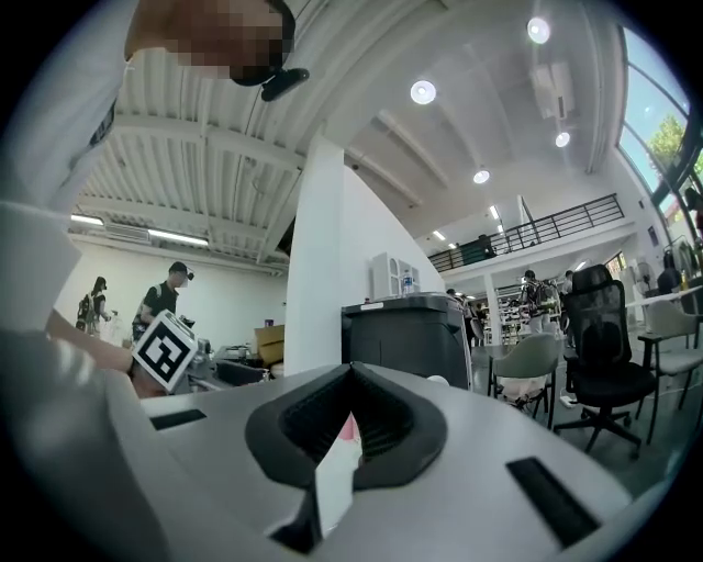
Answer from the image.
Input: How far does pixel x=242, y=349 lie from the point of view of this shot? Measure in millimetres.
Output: 1510
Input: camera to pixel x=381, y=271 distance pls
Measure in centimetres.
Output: 215.5
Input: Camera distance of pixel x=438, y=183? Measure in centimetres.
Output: 463.0
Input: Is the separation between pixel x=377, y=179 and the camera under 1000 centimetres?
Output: yes
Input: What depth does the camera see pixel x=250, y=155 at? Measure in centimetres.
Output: 118.6
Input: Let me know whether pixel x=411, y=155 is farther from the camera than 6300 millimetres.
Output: no
